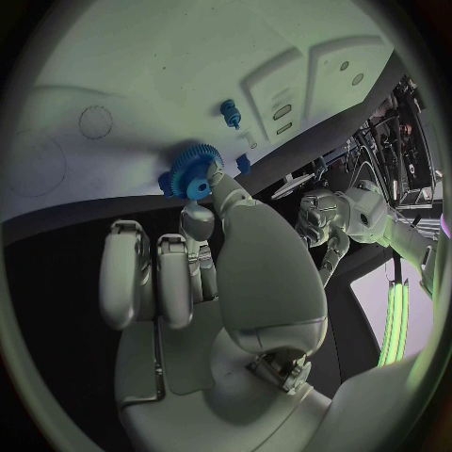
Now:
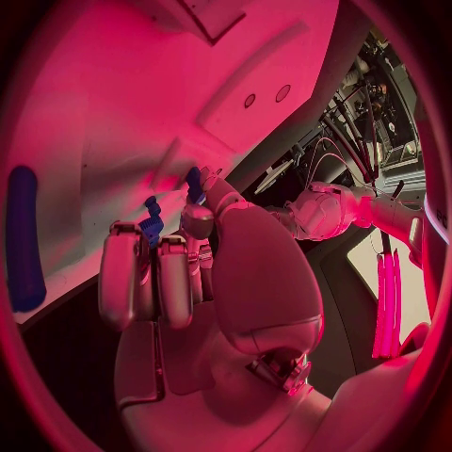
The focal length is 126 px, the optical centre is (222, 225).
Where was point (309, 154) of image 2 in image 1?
[330, 173]
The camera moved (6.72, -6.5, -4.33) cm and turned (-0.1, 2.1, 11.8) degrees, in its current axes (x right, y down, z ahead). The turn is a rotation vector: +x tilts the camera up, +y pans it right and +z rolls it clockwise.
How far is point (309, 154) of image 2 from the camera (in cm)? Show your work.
Match in image 1: (330, 173)
Lens distortion: too large to triangulate
Depth ≈ 110.2 cm
